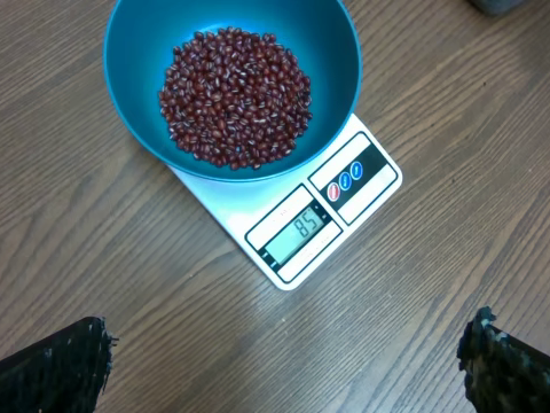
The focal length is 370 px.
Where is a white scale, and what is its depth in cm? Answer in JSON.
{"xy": [291, 216], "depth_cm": 31.4}
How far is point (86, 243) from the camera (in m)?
0.31
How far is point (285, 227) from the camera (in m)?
0.31
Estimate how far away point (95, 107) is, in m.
0.33
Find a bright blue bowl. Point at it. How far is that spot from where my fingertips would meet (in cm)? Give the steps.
Where the fingertips would meet: at (287, 339), depth ~ 9.5 cm
Bright blue bowl: at (150, 26), depth ~ 26.8 cm
Ahead = object depth - fingertip depth = 26.8 - 9.5 = 17.3 cm
Right of the fingertips ~ -10.1 cm
Down from the fingertips ~ -16.4 cm
Total distance = sqrt(ahead**2 + right**2 + down**2) = sqrt(17.3**2 + (-10.1)**2 + (-16.4)**2) = 25.9 cm
